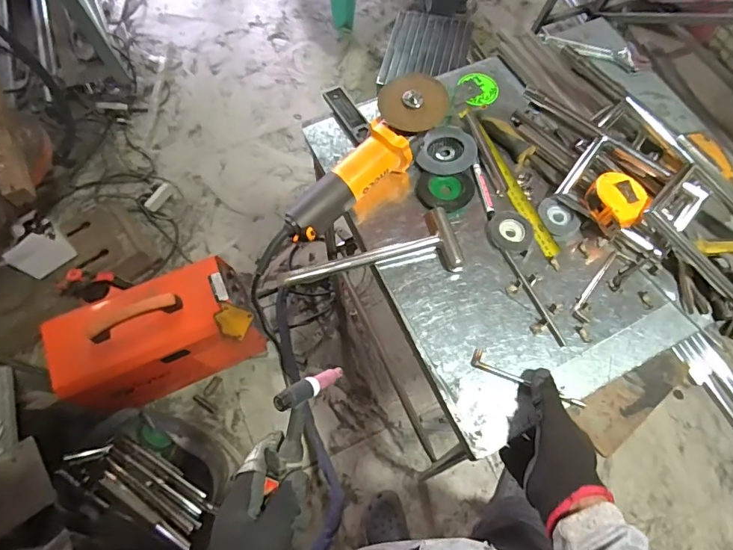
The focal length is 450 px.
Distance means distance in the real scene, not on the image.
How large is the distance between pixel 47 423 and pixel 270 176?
103.8 centimetres

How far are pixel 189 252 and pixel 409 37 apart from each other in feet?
3.530

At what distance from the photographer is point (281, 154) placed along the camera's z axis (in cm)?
183.5

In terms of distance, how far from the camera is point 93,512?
1.149m

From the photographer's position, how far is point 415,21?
5.001 feet

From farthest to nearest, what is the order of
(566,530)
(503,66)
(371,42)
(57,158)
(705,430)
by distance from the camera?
(371,42)
(57,158)
(705,430)
(503,66)
(566,530)

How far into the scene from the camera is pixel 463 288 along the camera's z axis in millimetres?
597

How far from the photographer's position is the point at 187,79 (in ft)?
6.735

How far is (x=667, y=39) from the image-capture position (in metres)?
2.093

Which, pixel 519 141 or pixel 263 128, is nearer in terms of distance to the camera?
pixel 519 141

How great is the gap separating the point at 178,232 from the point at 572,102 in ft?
4.734

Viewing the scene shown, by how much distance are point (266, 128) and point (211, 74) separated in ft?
1.446

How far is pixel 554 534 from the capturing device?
0.398m

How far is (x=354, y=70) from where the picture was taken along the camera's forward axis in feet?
6.650

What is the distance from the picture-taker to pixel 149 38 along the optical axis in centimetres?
217.0

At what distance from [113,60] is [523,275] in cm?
197.5

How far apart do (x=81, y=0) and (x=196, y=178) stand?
0.717 m

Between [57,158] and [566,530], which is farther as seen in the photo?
[57,158]

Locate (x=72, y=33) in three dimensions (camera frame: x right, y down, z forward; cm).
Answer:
(-119.1, -98.8, 194.4)

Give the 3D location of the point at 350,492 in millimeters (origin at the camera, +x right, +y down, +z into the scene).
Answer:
(-43, 635, 1312)

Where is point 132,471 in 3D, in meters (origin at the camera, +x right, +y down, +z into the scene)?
(-0.586, 0.497, 1.191)

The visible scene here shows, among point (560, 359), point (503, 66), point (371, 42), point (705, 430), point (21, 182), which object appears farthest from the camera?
point (371, 42)

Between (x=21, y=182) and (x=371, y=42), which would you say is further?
(x=371, y=42)
